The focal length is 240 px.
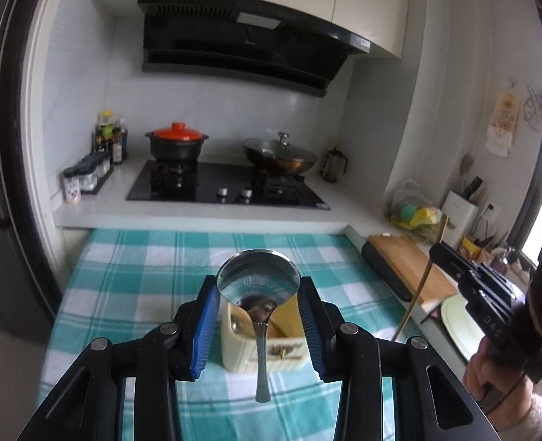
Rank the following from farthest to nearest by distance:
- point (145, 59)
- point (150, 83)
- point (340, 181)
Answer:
point (340, 181)
point (150, 83)
point (145, 59)

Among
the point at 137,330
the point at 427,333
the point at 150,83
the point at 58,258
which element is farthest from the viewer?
the point at 150,83

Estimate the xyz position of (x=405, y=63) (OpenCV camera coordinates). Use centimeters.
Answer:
(60.4, -68.7, 77.0)

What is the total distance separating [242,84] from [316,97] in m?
0.404

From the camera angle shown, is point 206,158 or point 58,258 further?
point 206,158

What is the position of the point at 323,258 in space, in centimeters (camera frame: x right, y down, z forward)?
(16.4, 12.0, 73.9)

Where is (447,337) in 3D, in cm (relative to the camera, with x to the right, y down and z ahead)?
(44.6, 28.9, 42.7)

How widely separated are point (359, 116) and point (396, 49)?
0.431 metres

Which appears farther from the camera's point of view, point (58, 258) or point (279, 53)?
point (279, 53)

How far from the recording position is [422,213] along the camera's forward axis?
824 millimetres

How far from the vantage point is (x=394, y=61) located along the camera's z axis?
826mm

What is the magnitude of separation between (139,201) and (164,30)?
69.0cm

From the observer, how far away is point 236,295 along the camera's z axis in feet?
0.380

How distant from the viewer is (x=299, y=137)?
49.51 inches

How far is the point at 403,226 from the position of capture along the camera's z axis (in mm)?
919

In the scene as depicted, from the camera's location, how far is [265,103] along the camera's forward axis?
1116mm

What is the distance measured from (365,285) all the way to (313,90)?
3.036ft

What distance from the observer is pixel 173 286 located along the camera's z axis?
1.682ft

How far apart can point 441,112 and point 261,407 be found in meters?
1.231

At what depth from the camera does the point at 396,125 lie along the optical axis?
34.84 inches

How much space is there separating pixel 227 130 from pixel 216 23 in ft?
1.805

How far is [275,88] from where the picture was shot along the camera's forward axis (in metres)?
1.091

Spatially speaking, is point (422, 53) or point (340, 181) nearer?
point (422, 53)
